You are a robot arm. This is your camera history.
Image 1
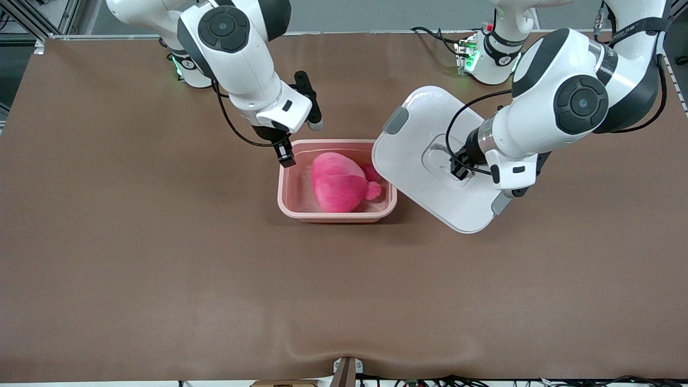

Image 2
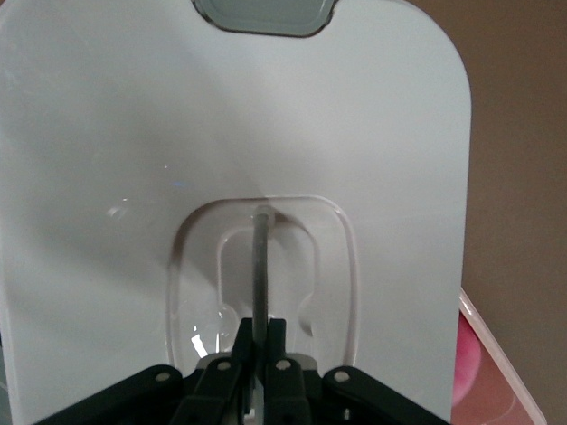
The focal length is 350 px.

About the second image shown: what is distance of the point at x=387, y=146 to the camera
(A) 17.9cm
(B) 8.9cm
(A)
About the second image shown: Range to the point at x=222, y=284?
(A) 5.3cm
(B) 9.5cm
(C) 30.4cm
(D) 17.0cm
(D)
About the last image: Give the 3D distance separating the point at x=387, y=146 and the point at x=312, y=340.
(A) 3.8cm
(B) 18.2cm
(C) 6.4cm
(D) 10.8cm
(D)
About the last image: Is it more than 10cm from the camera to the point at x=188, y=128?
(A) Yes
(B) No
(A)
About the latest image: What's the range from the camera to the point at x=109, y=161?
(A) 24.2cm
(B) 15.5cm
(B)
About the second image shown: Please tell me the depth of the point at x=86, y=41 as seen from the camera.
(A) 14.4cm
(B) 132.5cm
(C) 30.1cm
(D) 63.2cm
(A)
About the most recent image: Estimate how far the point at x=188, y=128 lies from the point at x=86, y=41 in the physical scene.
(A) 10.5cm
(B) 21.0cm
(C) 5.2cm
(C)
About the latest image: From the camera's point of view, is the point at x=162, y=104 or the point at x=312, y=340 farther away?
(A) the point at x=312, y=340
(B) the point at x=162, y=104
(A)
